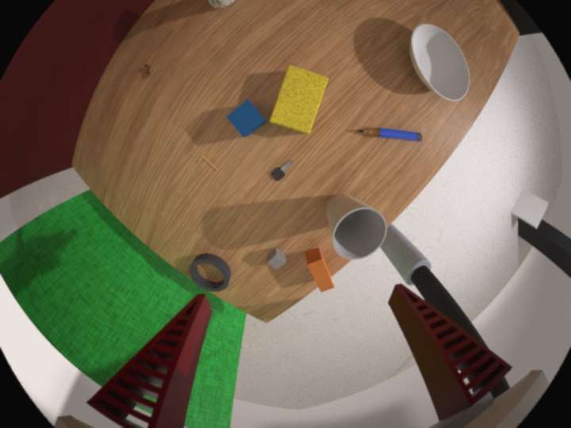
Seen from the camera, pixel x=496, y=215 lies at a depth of 122.5 cm.
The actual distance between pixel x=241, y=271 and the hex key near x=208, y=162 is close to 25.1 cm.
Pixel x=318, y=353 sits 189.4 cm from the camera.
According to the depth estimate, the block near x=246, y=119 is 26.8 cm from the camera.
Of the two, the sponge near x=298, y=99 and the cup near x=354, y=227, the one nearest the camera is the sponge.
